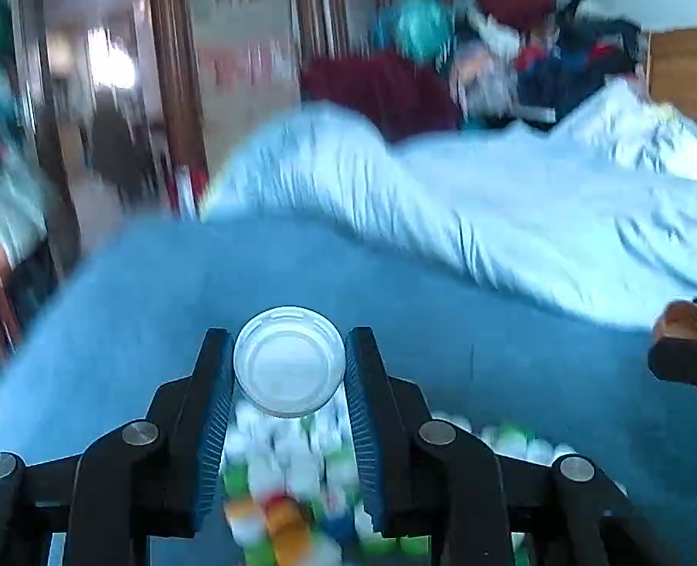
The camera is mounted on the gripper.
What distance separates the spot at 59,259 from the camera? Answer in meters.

The spot at 59,259 sits about 1.92 meters away.

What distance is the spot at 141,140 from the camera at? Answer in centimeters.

It's roughly 285 centimeters from the lens.

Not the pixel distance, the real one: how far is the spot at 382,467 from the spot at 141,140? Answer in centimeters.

It's about 325 centimeters.

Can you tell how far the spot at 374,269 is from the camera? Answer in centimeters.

Roughly 91 centimeters from the viewpoint.

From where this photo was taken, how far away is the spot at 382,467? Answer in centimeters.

Somewhere near 8 centimeters.

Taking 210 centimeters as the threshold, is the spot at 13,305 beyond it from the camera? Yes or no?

no

